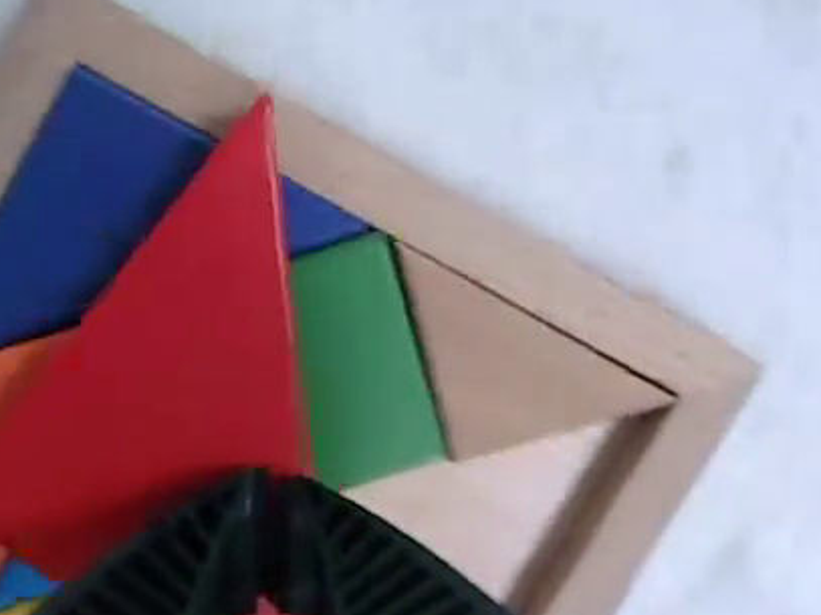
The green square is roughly 18mm across.
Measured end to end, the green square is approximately 35mm.
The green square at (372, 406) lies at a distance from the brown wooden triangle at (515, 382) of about 22mm.
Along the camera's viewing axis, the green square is 134mm out.
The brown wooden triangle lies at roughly 136mm from the camera.
